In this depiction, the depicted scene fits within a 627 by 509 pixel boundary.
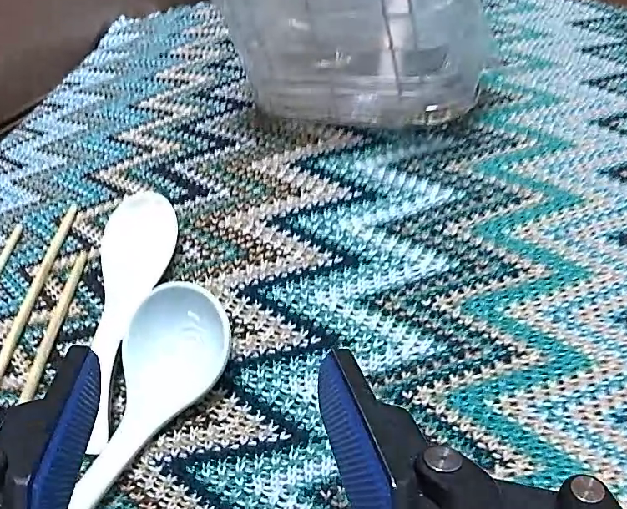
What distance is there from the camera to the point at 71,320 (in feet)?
0.775

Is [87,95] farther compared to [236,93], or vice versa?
[87,95]

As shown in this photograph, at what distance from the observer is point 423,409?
0.180 metres

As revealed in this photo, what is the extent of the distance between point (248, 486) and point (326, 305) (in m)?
0.082

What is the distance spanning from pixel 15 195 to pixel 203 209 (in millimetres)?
160

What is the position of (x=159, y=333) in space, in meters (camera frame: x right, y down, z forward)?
(-0.062, 0.033, 0.204)

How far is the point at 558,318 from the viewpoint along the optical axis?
190 millimetres

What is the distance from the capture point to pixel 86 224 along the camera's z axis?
28.4 cm

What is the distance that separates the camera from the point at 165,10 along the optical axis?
1.655 feet

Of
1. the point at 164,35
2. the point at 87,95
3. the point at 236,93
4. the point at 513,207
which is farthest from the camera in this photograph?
the point at 164,35

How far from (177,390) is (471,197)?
0.158 m

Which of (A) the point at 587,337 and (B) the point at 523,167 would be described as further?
(B) the point at 523,167

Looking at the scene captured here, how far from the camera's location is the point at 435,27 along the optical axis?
0.224 meters

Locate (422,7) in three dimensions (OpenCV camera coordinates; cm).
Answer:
(5.5, -11.2, 21.6)

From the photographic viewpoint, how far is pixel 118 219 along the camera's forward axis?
25.4 cm

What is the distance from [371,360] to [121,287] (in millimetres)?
123

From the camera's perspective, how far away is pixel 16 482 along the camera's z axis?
0.209 feet

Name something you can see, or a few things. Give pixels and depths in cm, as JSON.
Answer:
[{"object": "pale blue spoon", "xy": [150, 377], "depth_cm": 19.8}, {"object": "white spoon", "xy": [133, 269], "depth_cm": 23.9}, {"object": "holder", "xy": [351, 35], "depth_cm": 23.6}]
